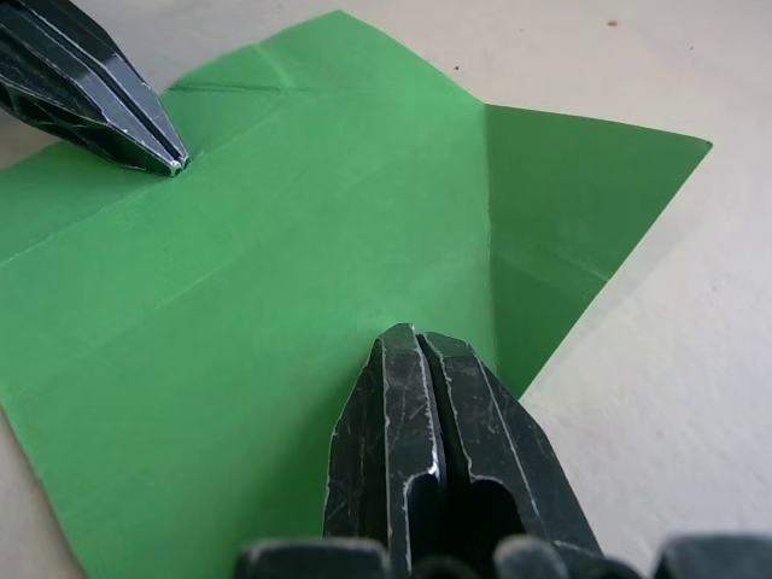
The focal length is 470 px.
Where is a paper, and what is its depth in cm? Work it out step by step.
Pixel: (194, 316)
Edge pixels: (14, 427), (603, 122)
Span in pixels = √((603 − 14)² + (427 − 122)²) = 663 px
Real span ≈ 16.4 cm
Depth = focal length × real span ÷ span in pixels = 470 × 16.4 ÷ 663 = 11.6 cm
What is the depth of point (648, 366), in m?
0.103
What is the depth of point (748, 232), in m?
0.117
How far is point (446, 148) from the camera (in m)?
0.132
